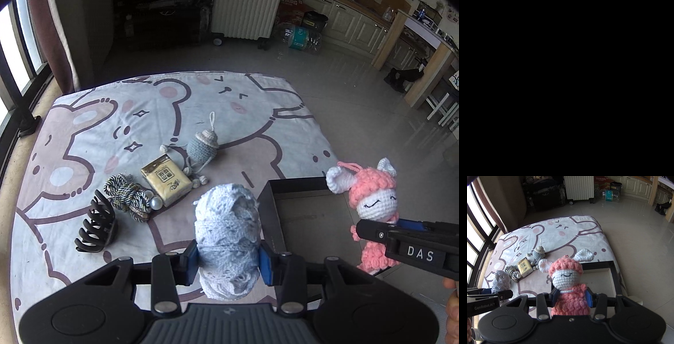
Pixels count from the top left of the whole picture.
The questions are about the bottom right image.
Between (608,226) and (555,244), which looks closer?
(555,244)

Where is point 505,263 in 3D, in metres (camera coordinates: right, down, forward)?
(-0.362, -0.013, 0.431)

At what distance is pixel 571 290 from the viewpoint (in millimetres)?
125

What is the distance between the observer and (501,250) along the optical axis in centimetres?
50.1

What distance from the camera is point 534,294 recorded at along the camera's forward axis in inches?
13.04

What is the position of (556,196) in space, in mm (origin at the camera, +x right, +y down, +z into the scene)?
(-182, -817, 917)

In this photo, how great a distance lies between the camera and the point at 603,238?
446 millimetres

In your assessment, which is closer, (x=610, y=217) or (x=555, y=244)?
(x=555, y=244)

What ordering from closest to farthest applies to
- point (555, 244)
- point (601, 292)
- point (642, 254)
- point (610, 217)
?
point (601, 292)
point (555, 244)
point (642, 254)
point (610, 217)

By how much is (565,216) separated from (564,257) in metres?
0.91

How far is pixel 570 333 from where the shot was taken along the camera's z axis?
0.142 feet

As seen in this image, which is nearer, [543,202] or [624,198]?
[543,202]

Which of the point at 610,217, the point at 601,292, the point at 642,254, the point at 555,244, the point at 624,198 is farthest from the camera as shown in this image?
the point at 624,198

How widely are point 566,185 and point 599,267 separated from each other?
3.610ft

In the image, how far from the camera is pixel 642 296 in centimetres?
42.9

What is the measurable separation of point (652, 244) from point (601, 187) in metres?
1.12

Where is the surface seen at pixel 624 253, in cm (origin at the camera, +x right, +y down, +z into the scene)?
(35.9, -8.4, 59.3)

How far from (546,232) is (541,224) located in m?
0.10

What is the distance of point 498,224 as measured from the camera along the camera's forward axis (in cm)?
55.9

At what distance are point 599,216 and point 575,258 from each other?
90.9cm

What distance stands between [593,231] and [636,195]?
184.5 cm

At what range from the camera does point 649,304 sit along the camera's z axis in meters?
0.40

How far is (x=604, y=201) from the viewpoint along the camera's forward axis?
3.480ft
